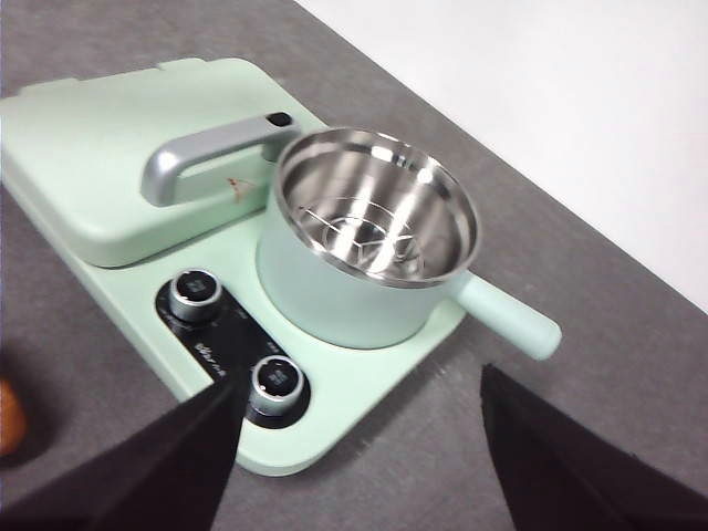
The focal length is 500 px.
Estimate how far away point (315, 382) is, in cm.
34.7
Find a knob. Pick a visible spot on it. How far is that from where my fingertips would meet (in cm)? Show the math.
Where the fingertips would meet: at (366, 383), depth ~ 12.3 cm
Knob: at (195, 288), depth ~ 34.1 cm
Ahead = object depth - fingertip depth = 34.1 - 12.3 = 21.8 cm
Right of the fingertips ~ -11.5 cm
Down from the fingertips ~ -1.3 cm
Distance = sqrt(ahead**2 + right**2 + down**2) = sqrt(21.8**2 + (-11.5)**2 + (-1.3)**2) = 24.7 cm
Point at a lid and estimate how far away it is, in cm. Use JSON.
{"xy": [80, 138], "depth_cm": 37.5}
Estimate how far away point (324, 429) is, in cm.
32.8
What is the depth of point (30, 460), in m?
0.312
